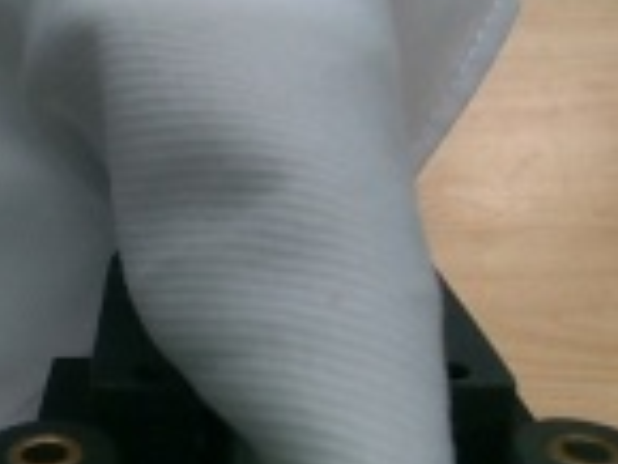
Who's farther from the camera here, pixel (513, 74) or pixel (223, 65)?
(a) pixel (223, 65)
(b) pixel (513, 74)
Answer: b
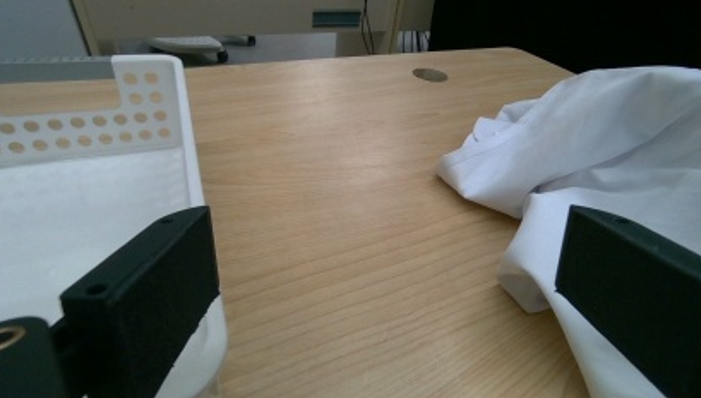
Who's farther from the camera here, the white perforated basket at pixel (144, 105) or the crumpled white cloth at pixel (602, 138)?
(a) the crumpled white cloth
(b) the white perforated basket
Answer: b
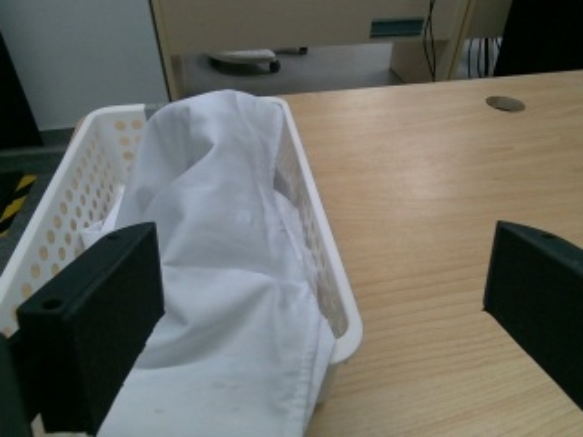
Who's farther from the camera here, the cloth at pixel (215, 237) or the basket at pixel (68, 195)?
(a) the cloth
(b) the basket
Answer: b
